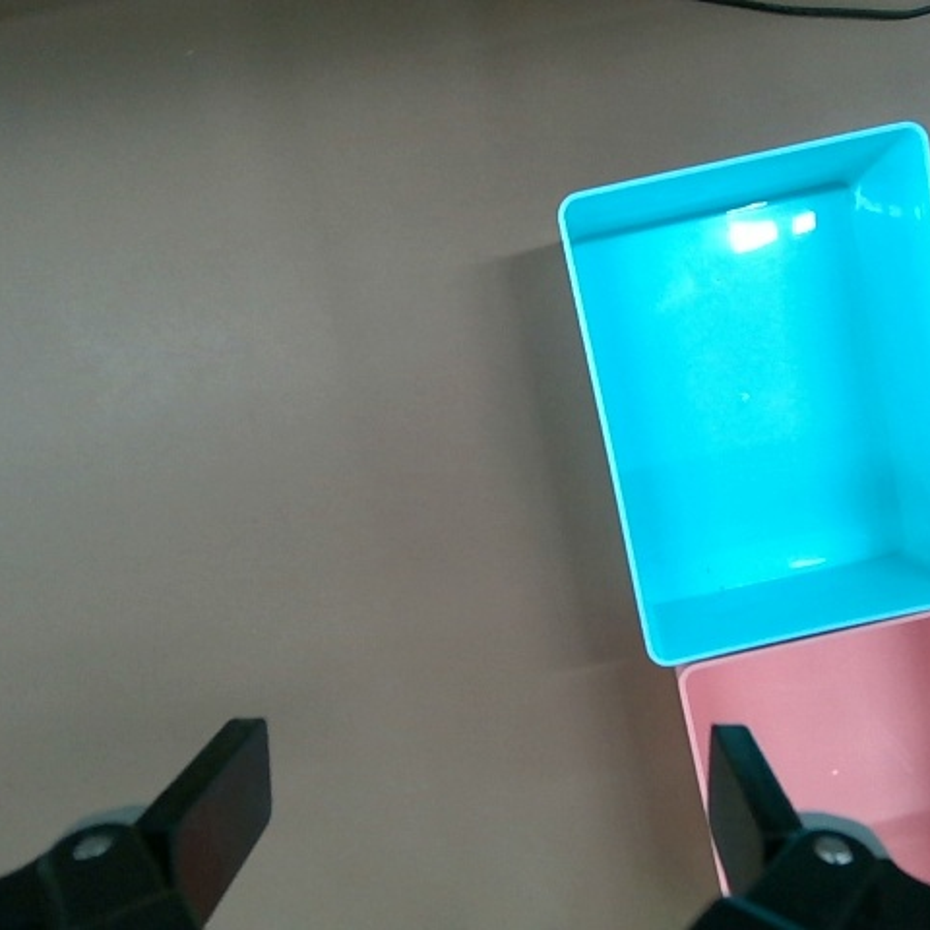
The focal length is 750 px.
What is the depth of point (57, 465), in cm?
59.6
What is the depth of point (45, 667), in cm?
61.4
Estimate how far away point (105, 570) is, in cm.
60.5
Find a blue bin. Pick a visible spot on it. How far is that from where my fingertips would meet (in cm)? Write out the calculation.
Where the fingertips would meet: pixel (495, 741), depth ≈ 16.4 cm
Blue bin: pixel (762, 295), depth ≈ 58.4 cm
Ahead = object depth − fingertip depth = 58.4 − 16.4 = 42.0 cm
Right of the fingertips ≈ 18.0 cm
Down from the fingertips ≈ -19.4 cm
Distance = √(ahead² + right² + down²) = √(42.0² + 18.0² + (-19.4)²) = 49.6 cm
